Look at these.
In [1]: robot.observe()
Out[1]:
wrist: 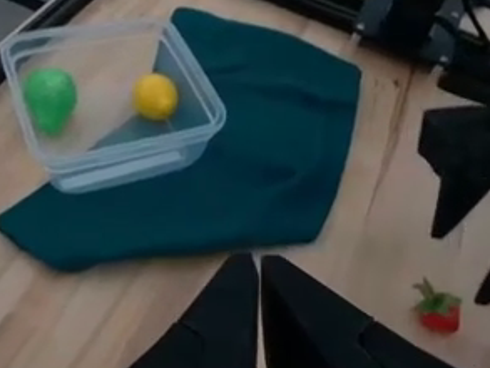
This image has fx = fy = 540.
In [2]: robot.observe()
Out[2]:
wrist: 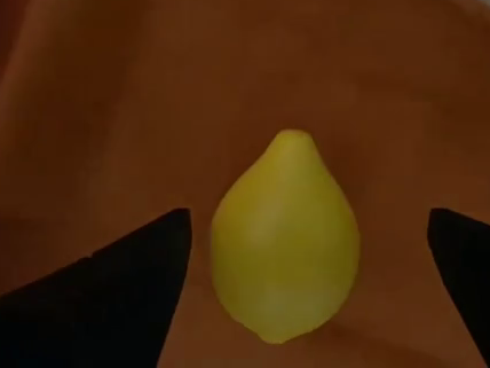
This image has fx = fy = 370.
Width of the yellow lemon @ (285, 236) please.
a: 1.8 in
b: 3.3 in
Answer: a
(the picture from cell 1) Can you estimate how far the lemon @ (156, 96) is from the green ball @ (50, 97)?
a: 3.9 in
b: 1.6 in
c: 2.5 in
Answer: a
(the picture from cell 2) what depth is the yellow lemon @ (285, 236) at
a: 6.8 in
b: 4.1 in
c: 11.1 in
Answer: b
